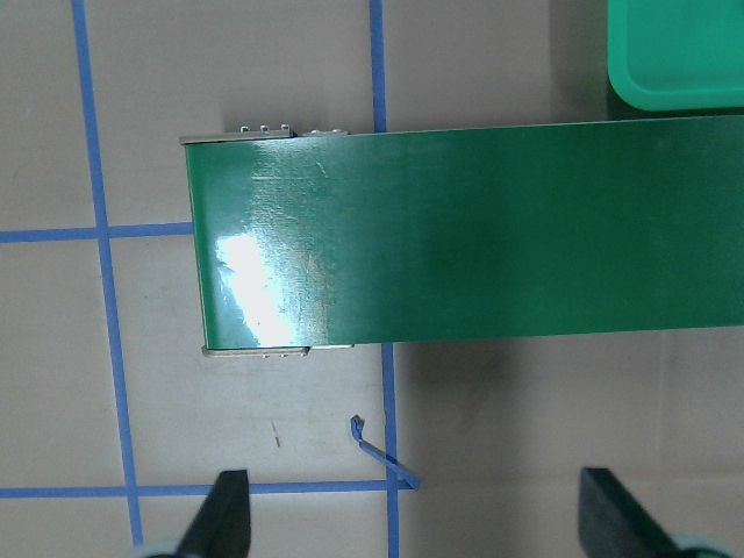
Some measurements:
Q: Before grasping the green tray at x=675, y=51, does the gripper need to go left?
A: no
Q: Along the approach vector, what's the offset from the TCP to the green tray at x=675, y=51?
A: about 29.0 centimeters
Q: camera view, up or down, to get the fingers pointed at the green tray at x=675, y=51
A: up
